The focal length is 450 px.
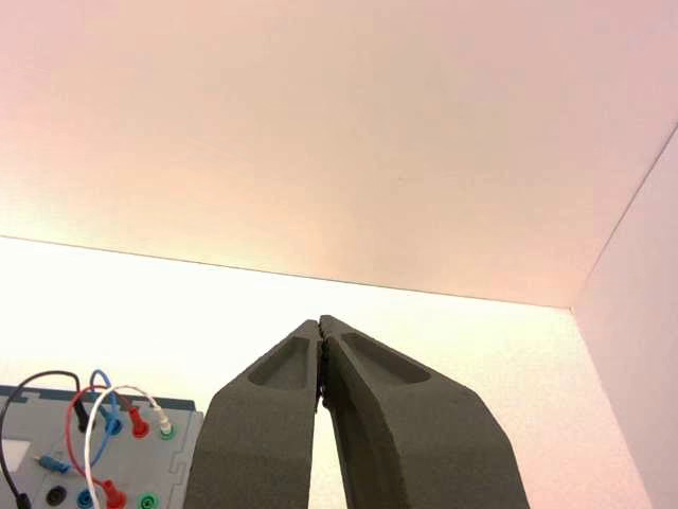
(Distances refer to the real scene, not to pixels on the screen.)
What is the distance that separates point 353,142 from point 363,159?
0.077 feet

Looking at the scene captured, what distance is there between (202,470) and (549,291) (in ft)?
2.030

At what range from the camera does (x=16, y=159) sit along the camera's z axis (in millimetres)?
551

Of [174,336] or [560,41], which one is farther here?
[174,336]

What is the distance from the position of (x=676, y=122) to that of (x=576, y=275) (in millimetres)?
199

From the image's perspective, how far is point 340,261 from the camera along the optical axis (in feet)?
2.007

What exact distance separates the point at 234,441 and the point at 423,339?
510 mm

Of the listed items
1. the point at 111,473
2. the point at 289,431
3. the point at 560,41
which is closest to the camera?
the point at 289,431

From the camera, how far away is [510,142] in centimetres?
49.7

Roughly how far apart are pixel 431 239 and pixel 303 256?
0.168 metres

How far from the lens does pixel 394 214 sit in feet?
1.834

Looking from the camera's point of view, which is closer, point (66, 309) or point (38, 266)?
point (66, 309)

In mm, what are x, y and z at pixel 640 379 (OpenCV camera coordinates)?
(305, 127, 488)

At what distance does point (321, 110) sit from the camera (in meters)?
0.486

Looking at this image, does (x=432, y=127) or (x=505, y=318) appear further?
(x=505, y=318)

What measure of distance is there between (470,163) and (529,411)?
0.275 m

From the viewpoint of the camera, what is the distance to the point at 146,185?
1.836 ft

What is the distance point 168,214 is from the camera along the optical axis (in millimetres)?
585

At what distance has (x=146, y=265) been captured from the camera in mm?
612

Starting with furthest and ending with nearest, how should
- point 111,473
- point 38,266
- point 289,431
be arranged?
1. point 38,266
2. point 111,473
3. point 289,431

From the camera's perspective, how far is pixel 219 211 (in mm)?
577

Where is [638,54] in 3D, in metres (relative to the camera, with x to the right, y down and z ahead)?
(0.276, -0.186, 0.442)

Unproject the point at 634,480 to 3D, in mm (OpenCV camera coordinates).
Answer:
(280, 217, 459)
